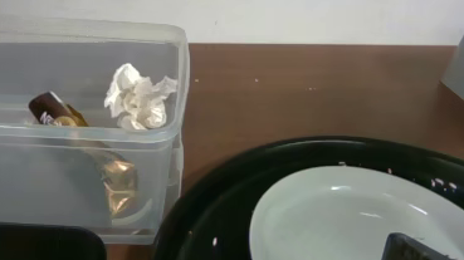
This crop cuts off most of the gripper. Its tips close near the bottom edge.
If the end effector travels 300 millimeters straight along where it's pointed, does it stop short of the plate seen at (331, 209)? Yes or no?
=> No
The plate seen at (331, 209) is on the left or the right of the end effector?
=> Right, that's it.
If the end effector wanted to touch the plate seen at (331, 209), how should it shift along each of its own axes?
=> Move the gripper 123 millimeters right, 150 millimeters down and 202 millimeters forward.
